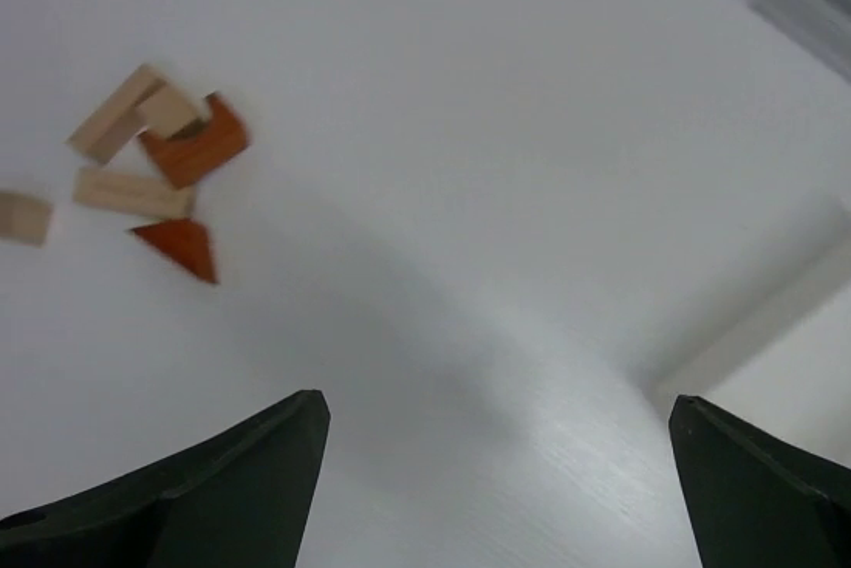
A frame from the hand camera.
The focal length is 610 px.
how far in front of the tool tip is the light tan rectangular block at pixel (102, 189), along the approach Still 25.5 centimeters.
Left or right: where is the light tan rectangular block at pixel (102, 189) relative to the jaws? Left, judging by the image.
